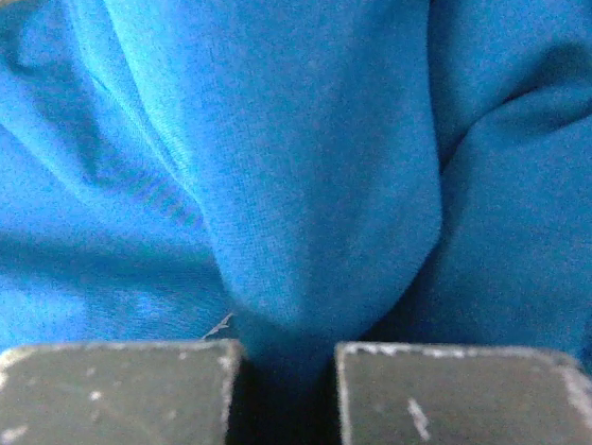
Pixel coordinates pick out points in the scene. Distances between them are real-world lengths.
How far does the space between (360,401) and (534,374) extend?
0.55 inches

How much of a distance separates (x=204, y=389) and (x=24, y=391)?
14 mm

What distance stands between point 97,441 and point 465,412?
0.088 feet

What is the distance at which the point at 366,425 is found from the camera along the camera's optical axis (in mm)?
30

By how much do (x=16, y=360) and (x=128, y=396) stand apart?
11mm

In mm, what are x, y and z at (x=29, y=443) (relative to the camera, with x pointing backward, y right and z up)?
(-30, -19, -16)

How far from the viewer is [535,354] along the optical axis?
0.033 meters

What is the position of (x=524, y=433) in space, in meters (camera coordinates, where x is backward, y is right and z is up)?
(-0.029, 0.016, -0.015)

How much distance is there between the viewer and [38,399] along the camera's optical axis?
0.104 ft

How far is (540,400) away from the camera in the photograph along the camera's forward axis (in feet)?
0.101

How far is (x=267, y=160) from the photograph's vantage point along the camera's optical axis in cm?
8.0

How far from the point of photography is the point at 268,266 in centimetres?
7.9

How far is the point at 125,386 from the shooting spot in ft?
0.105

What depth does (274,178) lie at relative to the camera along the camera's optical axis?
0.264 feet

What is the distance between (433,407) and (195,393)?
0.018m

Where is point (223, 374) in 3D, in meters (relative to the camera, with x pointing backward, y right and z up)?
(-0.033, -0.006, -0.012)

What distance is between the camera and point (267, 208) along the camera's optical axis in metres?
0.081
